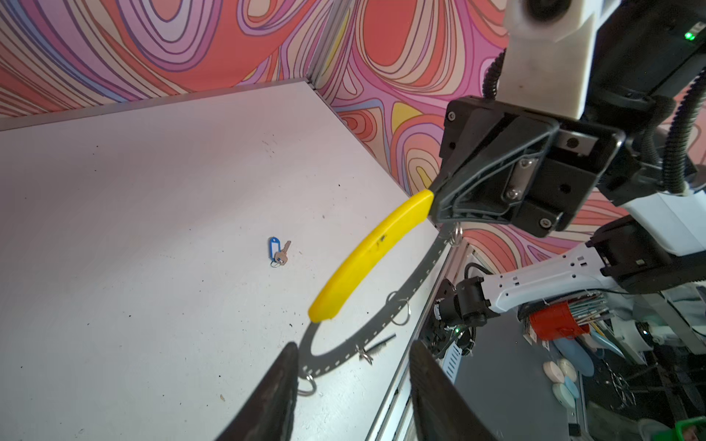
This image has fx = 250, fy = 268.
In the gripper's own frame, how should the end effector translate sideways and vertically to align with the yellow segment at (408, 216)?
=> right by 2.8 centimetres, up by 3.2 centimetres
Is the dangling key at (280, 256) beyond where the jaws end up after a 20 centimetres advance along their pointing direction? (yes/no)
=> yes
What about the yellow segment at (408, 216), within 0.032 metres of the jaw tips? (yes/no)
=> no
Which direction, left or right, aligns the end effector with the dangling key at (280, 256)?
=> left
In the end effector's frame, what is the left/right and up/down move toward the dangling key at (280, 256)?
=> left by 14.1 centimetres, down by 19.6 centimetres
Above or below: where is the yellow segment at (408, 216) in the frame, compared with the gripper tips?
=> above
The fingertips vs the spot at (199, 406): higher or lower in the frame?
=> higher
